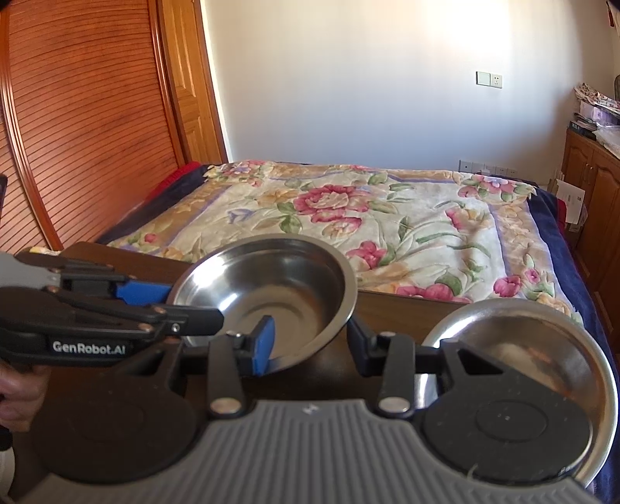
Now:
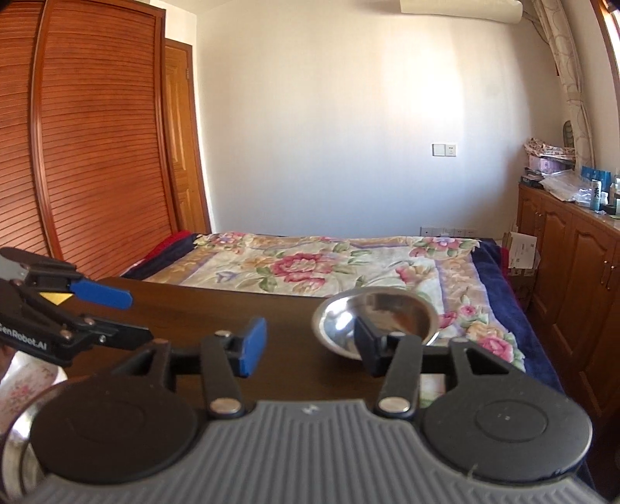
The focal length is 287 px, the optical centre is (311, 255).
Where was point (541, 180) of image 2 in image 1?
[595, 131]
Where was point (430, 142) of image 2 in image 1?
[473, 68]
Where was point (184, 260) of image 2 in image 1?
[191, 198]
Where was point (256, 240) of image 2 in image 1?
[276, 169]
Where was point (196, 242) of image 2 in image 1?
[206, 175]
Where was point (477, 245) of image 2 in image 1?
[533, 192]
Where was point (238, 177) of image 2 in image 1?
[254, 101]
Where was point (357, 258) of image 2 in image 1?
[398, 193]
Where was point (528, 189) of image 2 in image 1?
[578, 136]
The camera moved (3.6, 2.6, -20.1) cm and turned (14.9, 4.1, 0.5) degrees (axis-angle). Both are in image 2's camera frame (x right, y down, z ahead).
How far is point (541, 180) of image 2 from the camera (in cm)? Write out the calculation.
Match in image 1: (595, 131)
Lens distortion: too large to triangulate
Depth ~ 124.3 cm
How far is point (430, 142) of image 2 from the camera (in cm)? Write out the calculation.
Match in image 1: (473, 68)
Lens distortion: too large to triangulate
Depth ~ 172.0 cm
